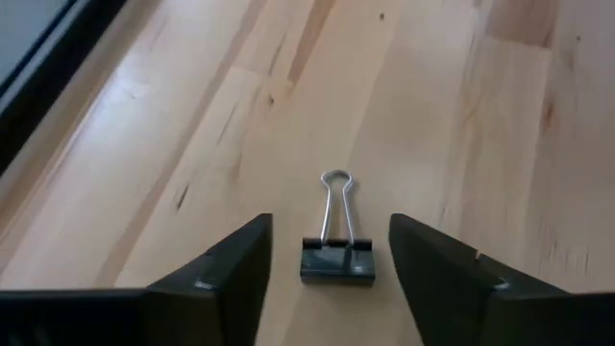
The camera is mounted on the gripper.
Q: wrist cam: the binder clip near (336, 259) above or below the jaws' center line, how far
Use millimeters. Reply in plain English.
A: Aligning the fingers with the binder clip near (336, 259), as seen in the wrist camera, takes a vertical move of 31 mm down.
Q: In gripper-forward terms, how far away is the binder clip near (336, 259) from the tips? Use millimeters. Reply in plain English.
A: The axial distance from the jaws to the binder clip near (336, 259) is 27 mm.
